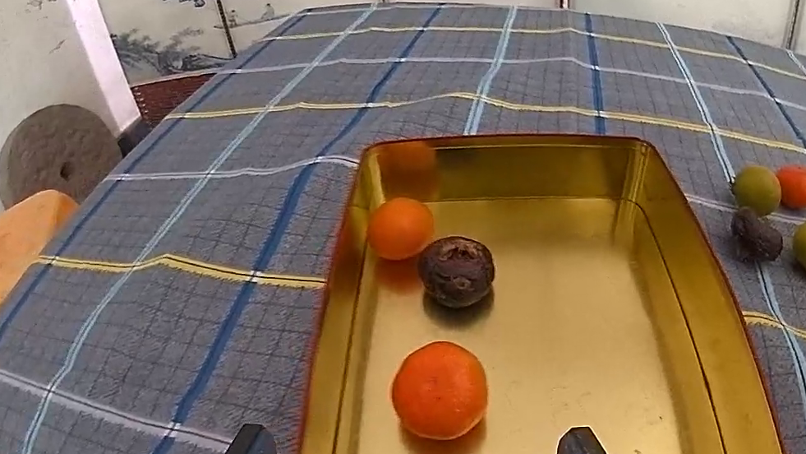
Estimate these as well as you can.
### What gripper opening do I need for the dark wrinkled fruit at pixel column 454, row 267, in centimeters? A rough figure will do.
4 cm

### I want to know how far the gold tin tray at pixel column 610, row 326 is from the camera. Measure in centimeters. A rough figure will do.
24 cm

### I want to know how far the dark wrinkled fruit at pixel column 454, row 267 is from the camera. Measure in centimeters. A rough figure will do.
25 cm

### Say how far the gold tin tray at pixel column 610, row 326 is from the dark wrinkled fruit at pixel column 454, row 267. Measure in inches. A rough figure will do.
3 in

